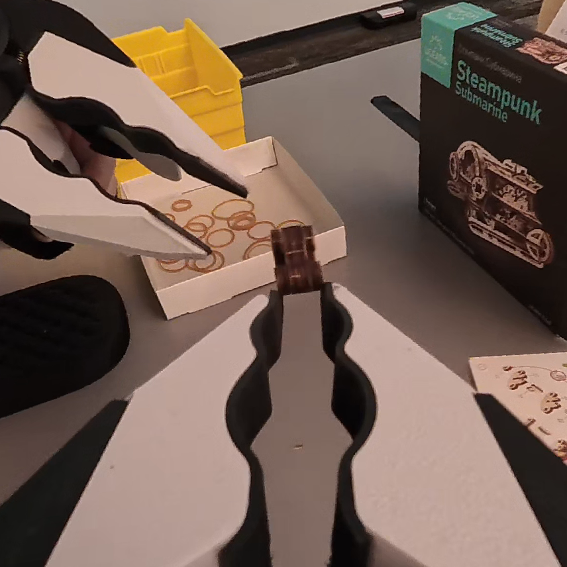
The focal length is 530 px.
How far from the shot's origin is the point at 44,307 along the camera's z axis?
1.515 feet

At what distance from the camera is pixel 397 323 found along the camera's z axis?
0.415 meters

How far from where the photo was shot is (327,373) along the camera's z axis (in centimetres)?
38.8

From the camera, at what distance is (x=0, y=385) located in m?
0.402

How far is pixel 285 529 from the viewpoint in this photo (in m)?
0.305

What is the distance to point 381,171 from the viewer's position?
57.9 cm

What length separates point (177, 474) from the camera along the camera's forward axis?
78 millimetres

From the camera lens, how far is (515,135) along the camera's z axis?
0.352 metres
